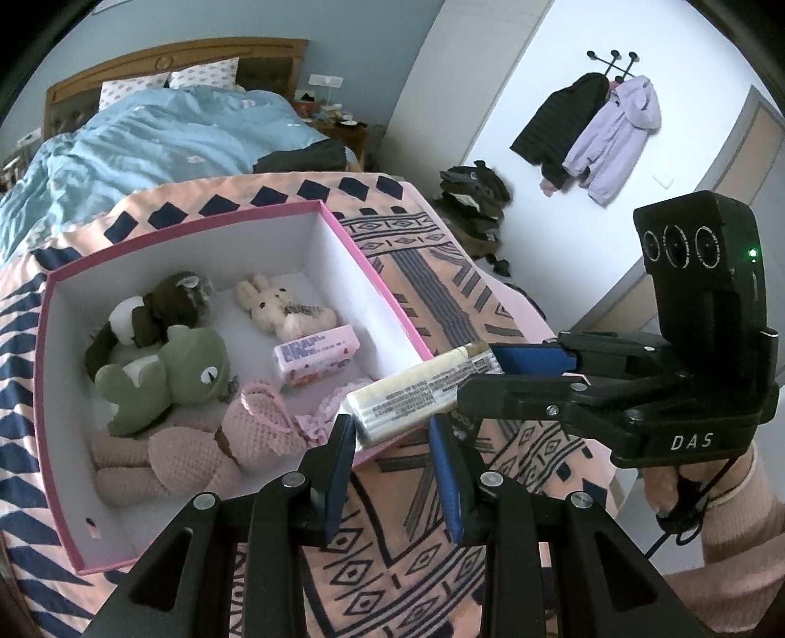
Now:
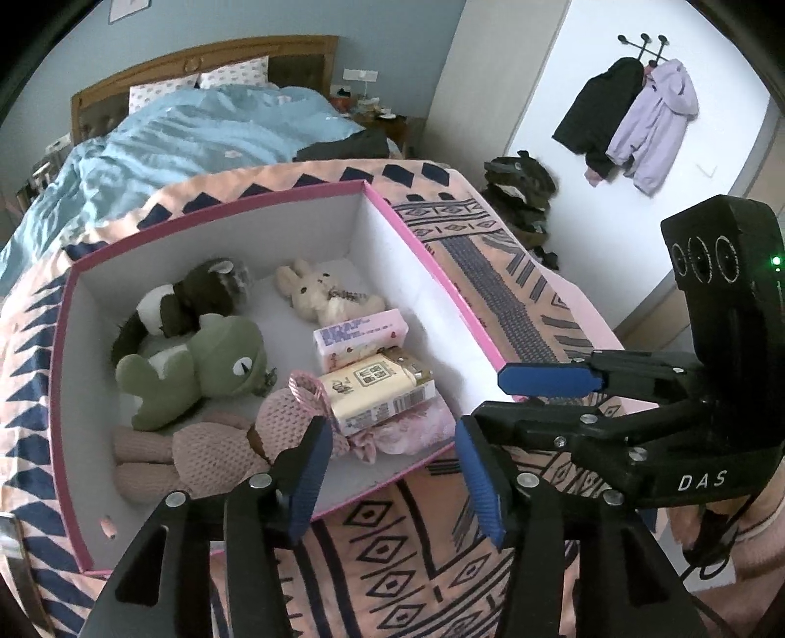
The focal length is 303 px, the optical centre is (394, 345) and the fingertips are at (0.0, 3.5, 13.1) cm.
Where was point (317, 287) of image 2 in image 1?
[275, 303]
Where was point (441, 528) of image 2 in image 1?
[393, 520]
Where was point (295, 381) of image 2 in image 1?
[255, 388]
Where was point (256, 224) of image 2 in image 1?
[220, 239]
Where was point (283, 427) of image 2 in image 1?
[248, 428]
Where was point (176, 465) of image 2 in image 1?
[153, 467]
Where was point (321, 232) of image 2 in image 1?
[278, 248]
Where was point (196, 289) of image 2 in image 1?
[166, 302]
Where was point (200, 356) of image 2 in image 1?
[171, 366]
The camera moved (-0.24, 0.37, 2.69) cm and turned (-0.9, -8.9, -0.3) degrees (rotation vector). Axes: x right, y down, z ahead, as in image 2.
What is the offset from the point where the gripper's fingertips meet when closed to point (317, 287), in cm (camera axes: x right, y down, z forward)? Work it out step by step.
Same point in image 1: (275, 303)
Lens distortion: too large to triangulate
Depth by eye: about 26.3 cm
Right of the camera: about -6.9 cm
Down from the camera: about -5.2 cm
From the fingertips = (right, down, depth) - fingertips = (-6.9, -5.2, 26.3) - (0.0, 3.5, 13.1) = (-6.9, -8.7, 13.2) cm
Would the fingertips close on that exact spot? no
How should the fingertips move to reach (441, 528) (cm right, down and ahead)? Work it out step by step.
Same point in image 1: (393, 520)
Lens distortion: too large to triangulate
Depth by eye: about 21.6 cm
Right of the camera: about 3.9 cm
Down from the camera: about 15.2 cm
From the fingertips = (right, down, depth) - fingertips = (3.9, 15.2, 21.6) - (0.0, 3.5, 13.1) = (3.9, 11.7, 8.5) cm
Would the fingertips close on that exact spot? no
